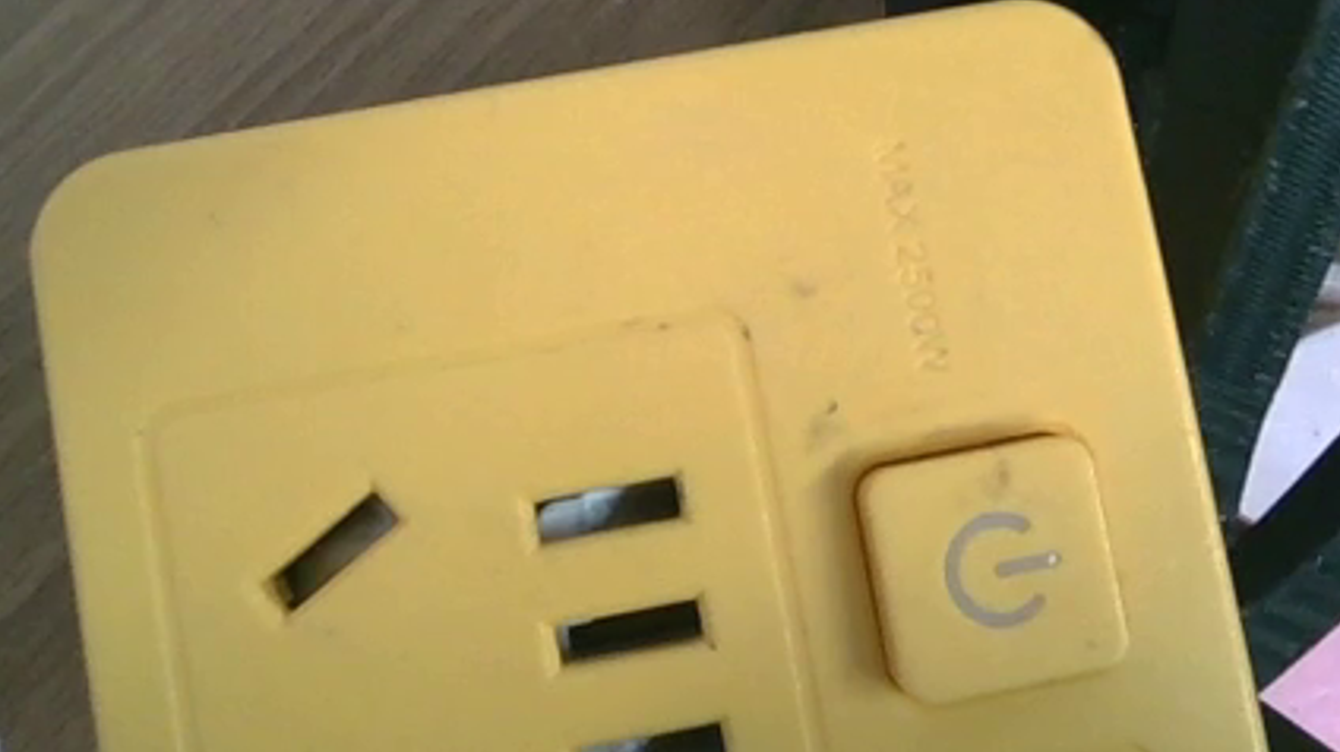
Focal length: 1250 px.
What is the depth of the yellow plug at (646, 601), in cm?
6.5
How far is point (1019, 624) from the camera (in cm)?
6.3
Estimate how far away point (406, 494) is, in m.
0.06
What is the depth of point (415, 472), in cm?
6.3
